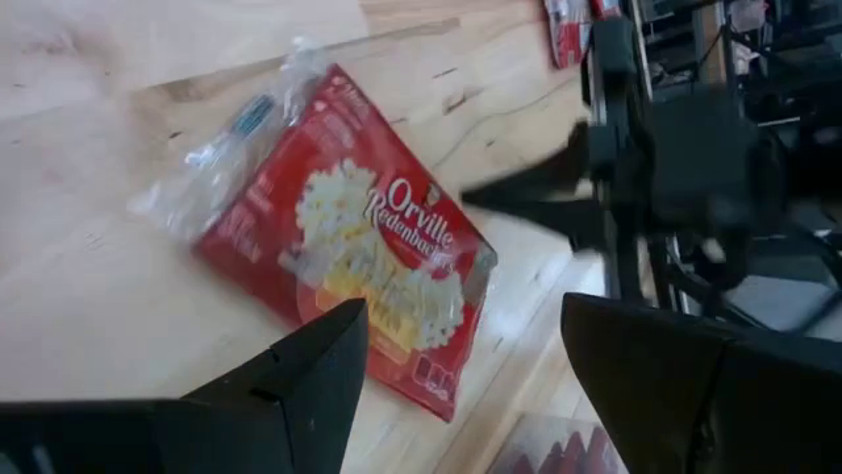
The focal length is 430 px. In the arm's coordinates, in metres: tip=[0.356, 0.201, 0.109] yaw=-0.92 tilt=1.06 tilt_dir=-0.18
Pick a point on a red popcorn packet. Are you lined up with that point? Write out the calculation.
Red popcorn packet: at (340, 228)
Spot straight below the gripper: (248, 332)
Gap right in the image ≈ 0.035 m
Gap up in the image ≈ 0.050 m
Image right, in the arm's axes = (cos(yaw), sin(yaw)) = (cos(-0.92), sin(-0.92)) = (0.606, -0.796)
Image up, in the arm's axes = (-sin(yaw), cos(yaw)) = (0.796, 0.606)
Move = gap right × image right + gap up × image up = 0.035 × (0.606, -0.796) + 0.050 × (0.796, 0.606) = (0.061, 0.002) m
Goal = tip + move = (0.356, 0.201) + (0.061, 0.002) = (0.417, 0.203) m
Distance to move = √(0.061² + 0.002²) = 0.061 m
Lined up (within 0.02 m)? 0.061 ≥ 0.02, so no
